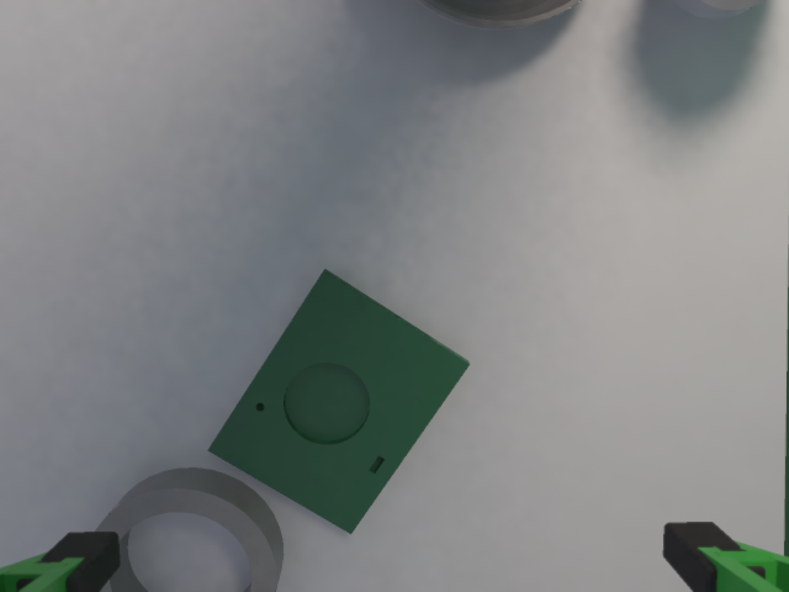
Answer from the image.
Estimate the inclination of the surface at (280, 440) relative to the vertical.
90°
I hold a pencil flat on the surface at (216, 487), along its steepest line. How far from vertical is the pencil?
0°
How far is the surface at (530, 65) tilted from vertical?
90°
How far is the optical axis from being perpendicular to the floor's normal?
80°
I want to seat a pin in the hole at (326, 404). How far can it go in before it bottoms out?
0.2 inches
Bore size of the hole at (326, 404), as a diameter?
1.8 inches
